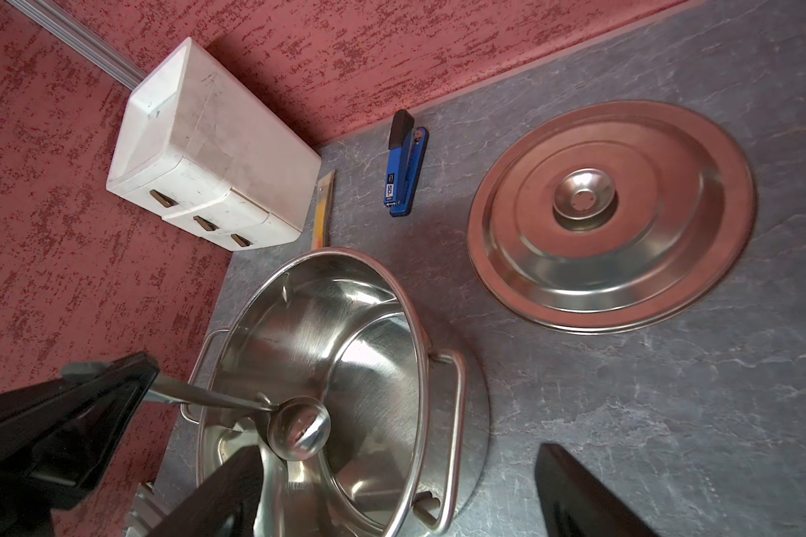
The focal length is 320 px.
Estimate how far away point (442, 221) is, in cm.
46.5
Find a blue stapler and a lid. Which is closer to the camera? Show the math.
Blue stapler: pixel (407, 140), depth: about 50.3 cm
Lid: pixel (608, 228), depth: about 32.6 cm
Compare the depths: 32.6 < 50.3
Answer: lid
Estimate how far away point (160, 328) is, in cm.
69.9
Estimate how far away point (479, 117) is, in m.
0.493
